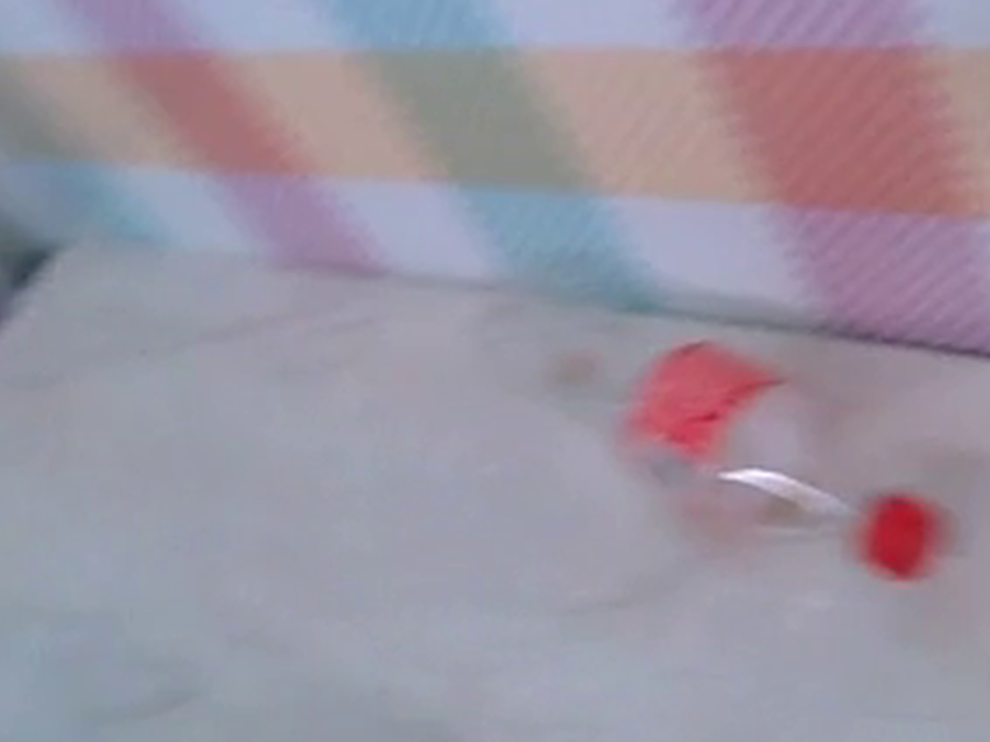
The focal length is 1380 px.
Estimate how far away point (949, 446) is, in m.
0.555
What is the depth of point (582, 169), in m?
0.600
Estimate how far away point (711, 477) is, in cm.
53.6
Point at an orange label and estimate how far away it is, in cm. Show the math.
Location: (697, 386)
Opposite edges: (650, 442), (734, 354)
Size in the image = sqrt((734 - 650)^2 + (442 - 354)^2) = 122 px
Actual size: about 4.8 cm
Depth = focal length * actual size / size in the image = 1380 * 4.8 / 122 = 54.3 cm
